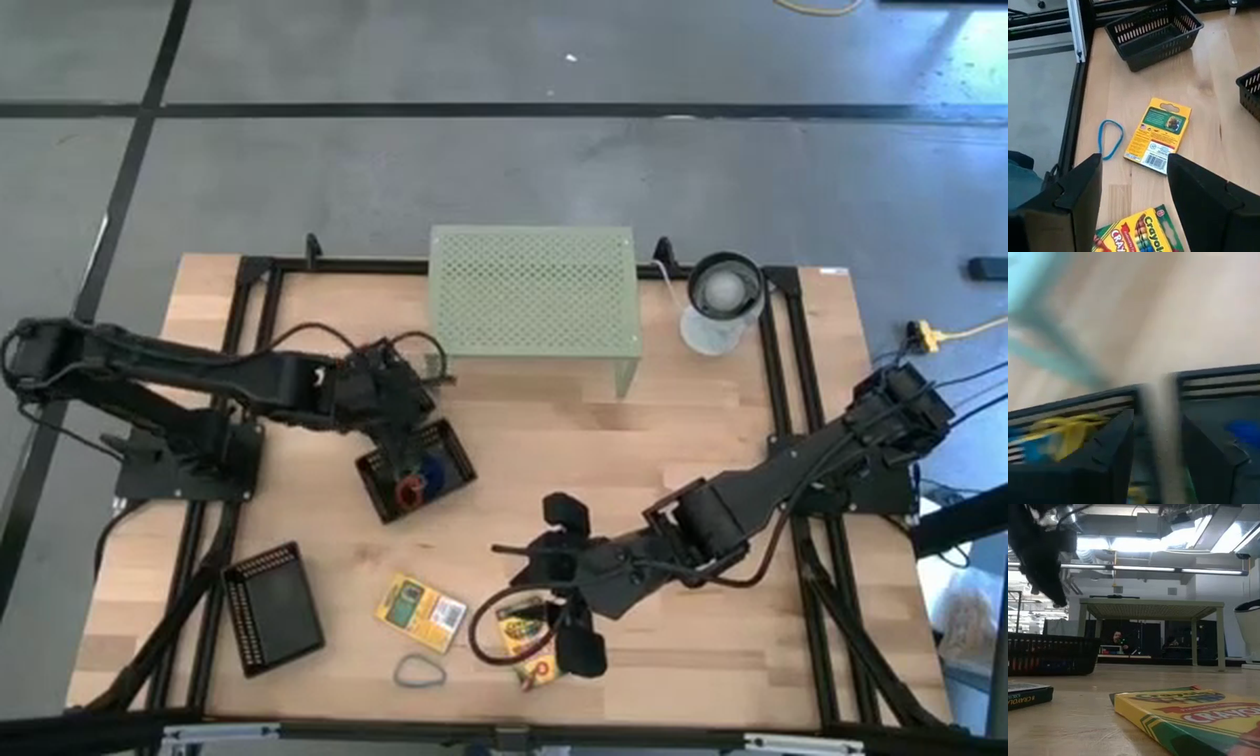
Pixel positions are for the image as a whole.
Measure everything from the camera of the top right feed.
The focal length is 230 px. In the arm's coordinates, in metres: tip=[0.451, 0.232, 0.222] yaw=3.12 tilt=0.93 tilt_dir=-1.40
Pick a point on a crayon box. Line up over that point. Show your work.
Crayon box: pixel (1134, 234)
Spot straight below the gripper: (1164, 225)
Offset right in the picture ≈ -0.038 m
Offset up in the picture ≈ -0.010 m
Picture right, in the arm's axes = (cos(yaw), sin(yaw)) = (cos(3.12), sin(3.12)) = (-1.000, 0.022)
Picture up, in the arm's axes = (-sin(yaw), cos(yaw)) = (-0.022, -1.000)
Move = offset right × picture right + offset up × picture up = -0.038 × (-1.000, 0.022) + (-0.010) × (-0.022, -1.000) = (0.038, 0.009) m
Goal = tip + move = (0.451, 0.232) + (0.038, 0.009) = (0.489, 0.241) m
Length of the move = √(0.038² + 0.009²) = 0.039 m
Lined up before the move (within 0.02 m)? 0.039 ≥ 0.02, so no
